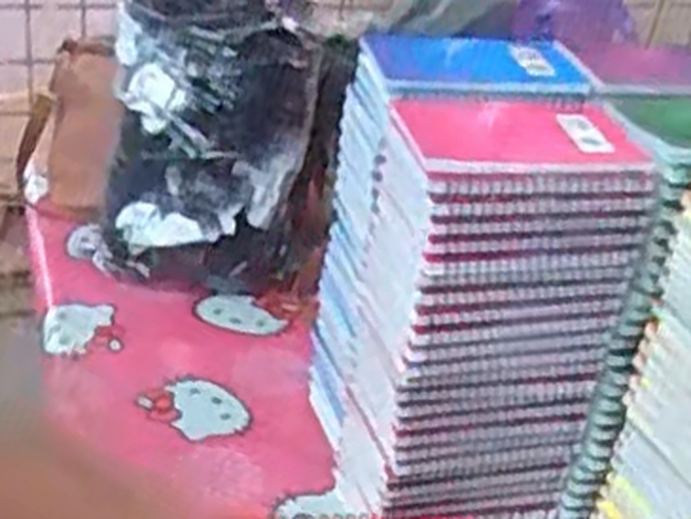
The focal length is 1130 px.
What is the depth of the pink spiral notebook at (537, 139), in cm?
64.5
